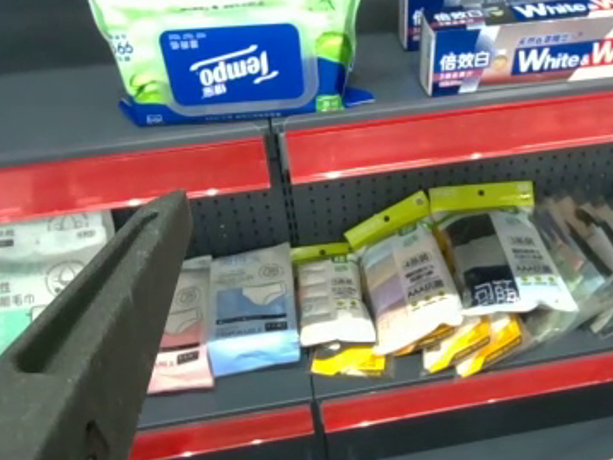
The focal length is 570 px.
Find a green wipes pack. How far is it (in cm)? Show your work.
Pixel: (231, 43)
Edges: (110, 44), (354, 34)
Apparent span = √((354 − 110)² + (44 − 34)²) = 244 px
Real span ≈ 17.1 cm
Depth = focal length × real span / apparent span = 570 × 17.1 / 244 = 39.9 cm
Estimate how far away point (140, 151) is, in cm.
42.4
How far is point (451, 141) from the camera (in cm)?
44.3
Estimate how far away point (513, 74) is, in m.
0.450
